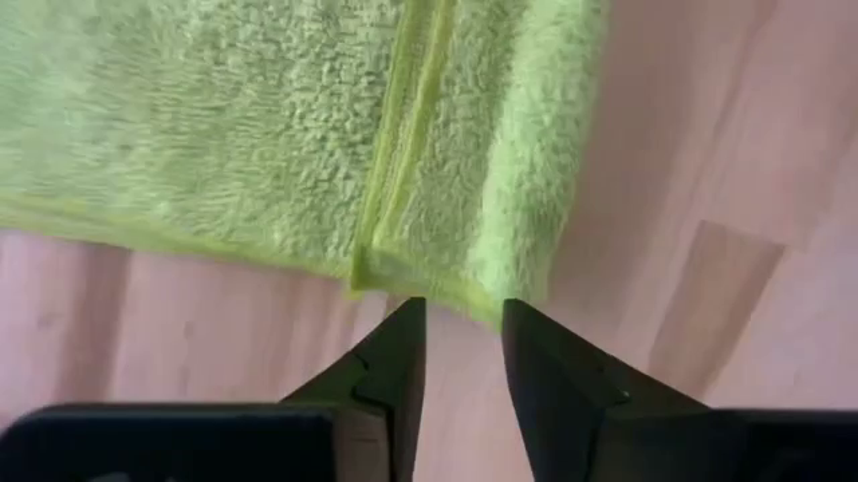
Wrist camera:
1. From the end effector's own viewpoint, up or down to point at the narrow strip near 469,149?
Up.
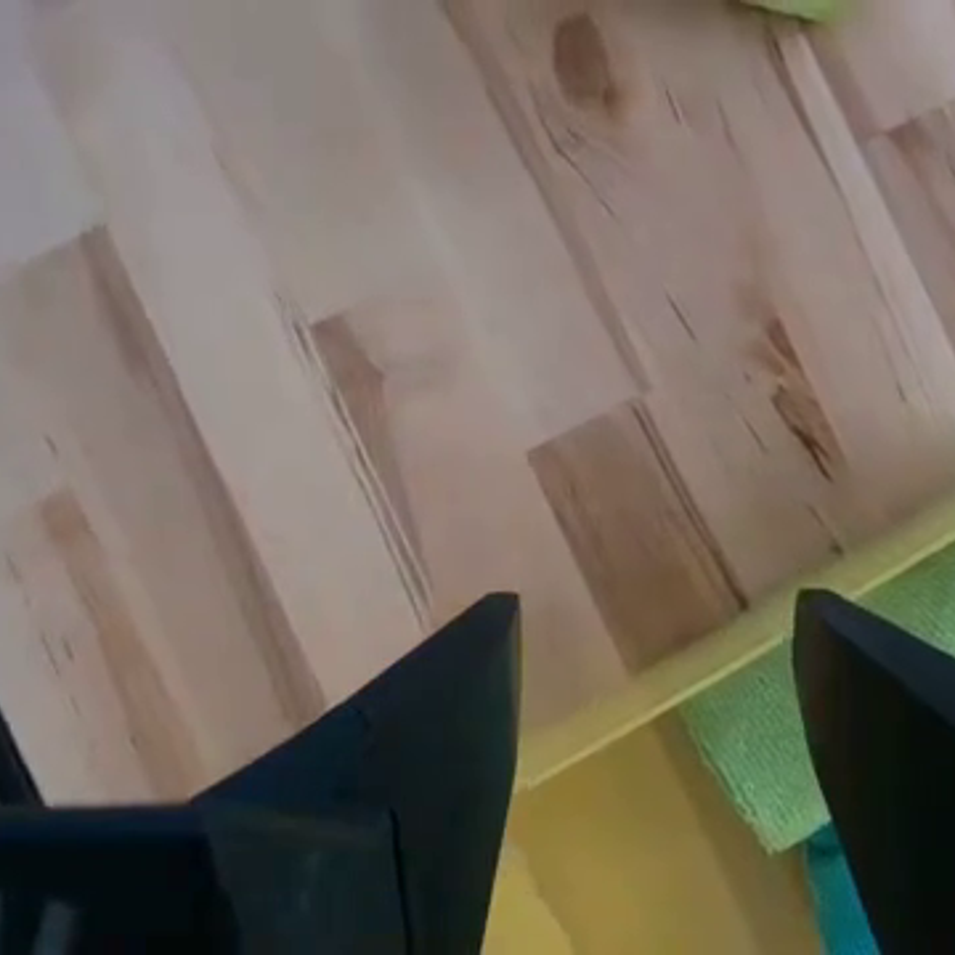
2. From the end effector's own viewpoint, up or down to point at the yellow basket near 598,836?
Down.
